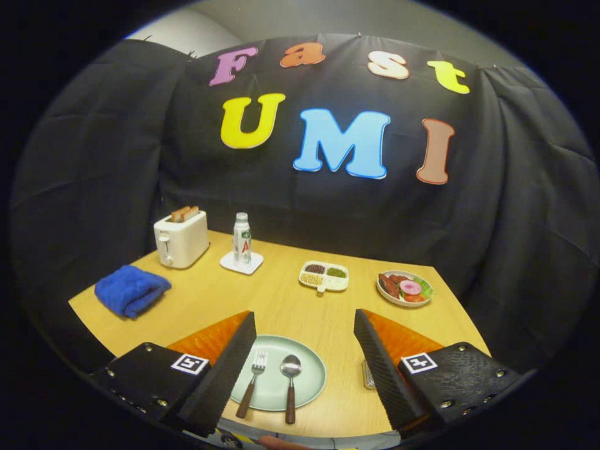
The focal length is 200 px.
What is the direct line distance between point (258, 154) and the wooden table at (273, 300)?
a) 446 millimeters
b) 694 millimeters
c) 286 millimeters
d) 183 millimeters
b
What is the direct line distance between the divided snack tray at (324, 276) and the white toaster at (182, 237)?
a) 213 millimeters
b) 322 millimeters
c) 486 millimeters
c
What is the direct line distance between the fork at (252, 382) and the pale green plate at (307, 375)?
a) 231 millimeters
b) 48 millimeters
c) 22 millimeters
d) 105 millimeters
d
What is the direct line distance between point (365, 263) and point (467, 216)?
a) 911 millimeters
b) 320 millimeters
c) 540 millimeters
c
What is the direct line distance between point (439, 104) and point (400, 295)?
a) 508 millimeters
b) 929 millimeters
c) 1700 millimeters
b
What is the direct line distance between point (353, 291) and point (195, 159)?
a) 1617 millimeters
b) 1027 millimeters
b
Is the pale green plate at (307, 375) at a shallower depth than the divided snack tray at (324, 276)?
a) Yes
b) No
a
